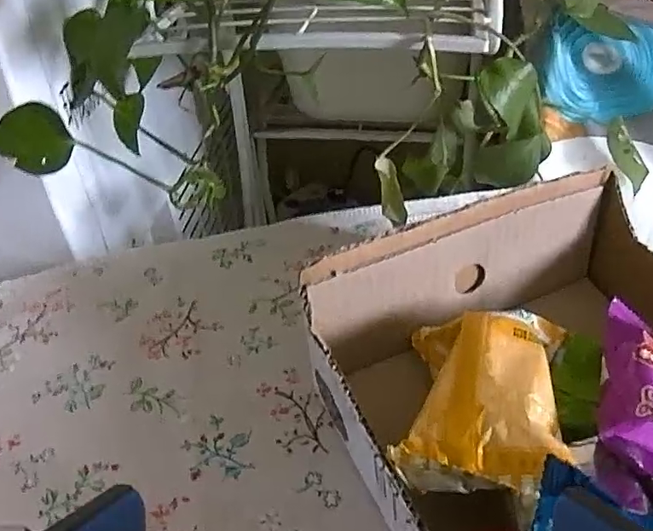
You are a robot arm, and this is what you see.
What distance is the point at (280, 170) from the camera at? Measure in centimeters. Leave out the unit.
89.6
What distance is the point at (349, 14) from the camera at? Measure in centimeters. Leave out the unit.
37.9
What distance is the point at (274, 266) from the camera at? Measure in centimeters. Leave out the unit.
44.1
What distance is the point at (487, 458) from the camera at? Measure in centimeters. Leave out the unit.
22.2
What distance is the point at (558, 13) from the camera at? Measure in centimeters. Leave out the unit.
40.6
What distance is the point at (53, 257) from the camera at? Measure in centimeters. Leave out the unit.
46.4
